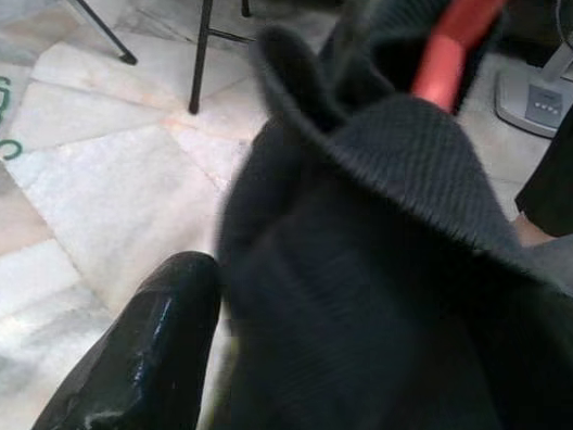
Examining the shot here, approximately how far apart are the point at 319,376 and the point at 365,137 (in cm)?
4.4

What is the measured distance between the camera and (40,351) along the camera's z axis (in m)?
0.755

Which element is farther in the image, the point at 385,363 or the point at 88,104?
the point at 88,104

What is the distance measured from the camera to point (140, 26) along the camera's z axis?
1.225 meters

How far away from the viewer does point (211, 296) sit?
0.285ft

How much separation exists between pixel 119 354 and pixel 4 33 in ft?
4.502

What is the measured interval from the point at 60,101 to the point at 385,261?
1.148 meters

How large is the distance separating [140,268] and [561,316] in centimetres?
86.1

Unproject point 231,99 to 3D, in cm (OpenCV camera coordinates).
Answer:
(-13.8, -29.2, 113.0)

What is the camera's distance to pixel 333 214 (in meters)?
0.080

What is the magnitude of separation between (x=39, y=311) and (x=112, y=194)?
0.882ft

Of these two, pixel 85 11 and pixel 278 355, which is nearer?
pixel 278 355

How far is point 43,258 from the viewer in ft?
2.778

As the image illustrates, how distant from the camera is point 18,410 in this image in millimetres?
703

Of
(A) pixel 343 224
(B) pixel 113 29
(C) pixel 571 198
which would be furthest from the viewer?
(B) pixel 113 29

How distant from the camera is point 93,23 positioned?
3.500 feet

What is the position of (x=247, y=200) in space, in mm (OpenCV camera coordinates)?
(-8, -3, 97)

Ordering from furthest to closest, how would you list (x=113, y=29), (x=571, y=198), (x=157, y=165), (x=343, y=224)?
(x=113, y=29), (x=157, y=165), (x=571, y=198), (x=343, y=224)

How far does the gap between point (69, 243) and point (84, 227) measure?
4.2cm

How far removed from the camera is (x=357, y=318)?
80mm

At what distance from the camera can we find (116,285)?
0.836 m

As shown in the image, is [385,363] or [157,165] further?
[157,165]

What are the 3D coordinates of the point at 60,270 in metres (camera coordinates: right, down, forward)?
(-0.425, 0.106, 0.837)
